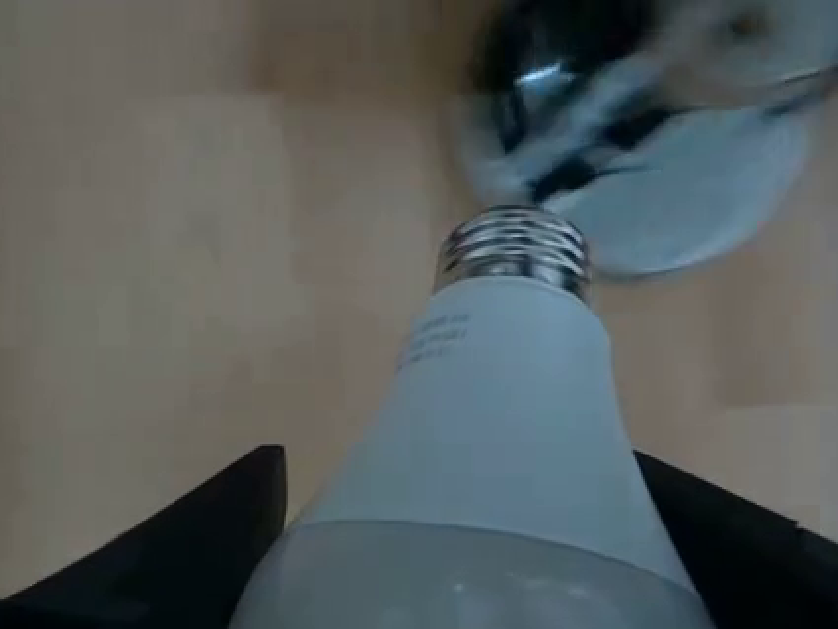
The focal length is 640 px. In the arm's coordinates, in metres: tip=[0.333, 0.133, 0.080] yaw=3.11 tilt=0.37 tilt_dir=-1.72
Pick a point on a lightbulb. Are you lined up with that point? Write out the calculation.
Lightbulb: at (509, 415)
Where the gripper would land: (446, 467)
Offset right in the picture ≈ 0.003 m
Offset up in the picture ≈ 0.012 m
Picture right, in the arm's axes = (cos(yaw), sin(yaw)) = (cos(3.11), sin(3.11)) = (-1.000, 0.032)
Picture up, in the arm's axes = (-sin(yaw), cos(yaw)) = (-0.032, -1.000)
Move = offset right × picture right + offset up × picture up = 0.003 × (-1.000, 0.032) + 0.012 × (-0.032, -1.000) = (-0.003, -0.012) m
Goal = tip + move = (0.333, 0.133) + (-0.003, -0.012) = (0.330, 0.121) m
Length of the move = √((-0.003)² + (-0.012)²) = 0.012 m
Lined up (within 0.02 m)? 0.012 < 0.02, so yes
